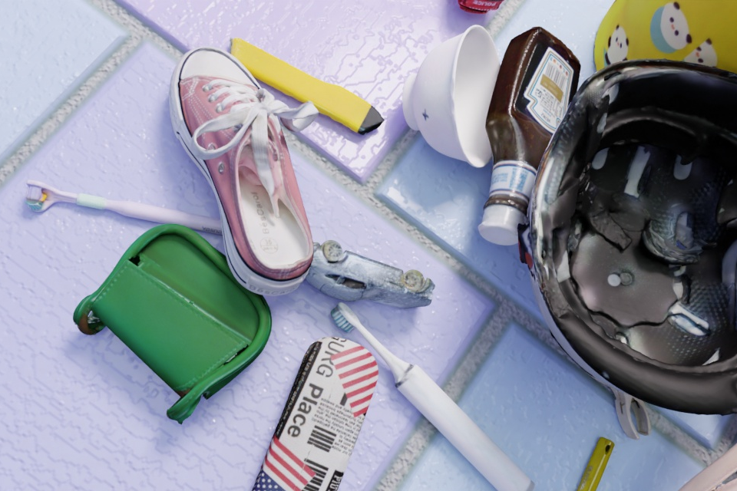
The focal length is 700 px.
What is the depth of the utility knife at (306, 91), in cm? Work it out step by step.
Opposite edges: (230, 45), (379, 126)
True span across the view ≈ 15.2 cm
Span in the image = √((379 − 230)² + (126 − 45)²) = 170 px
Depth = focal length × true span ÷ span in the image = 700 × 15.2 ÷ 170 = 62.6 cm
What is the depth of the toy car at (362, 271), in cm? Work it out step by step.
Opposite edges: (312, 259), (431, 302)
True span across the view ≈ 10.4 cm
Span in the image = √((431 − 312)² + (302 − 259)²) = 127 px
Depth = focal length × true span ÷ span in the image = 700 × 10.4 ÷ 127 = 57.3 cm
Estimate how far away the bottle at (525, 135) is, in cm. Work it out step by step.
Opposite edges: (557, 38), (481, 236)
True span across the view ≈ 18.5 cm
Span in the image = √((557 − 481)² + (236 − 38)²) = 212 px
Depth = focal length × true span ÷ span in the image = 700 × 18.5 ÷ 212 = 61.1 cm
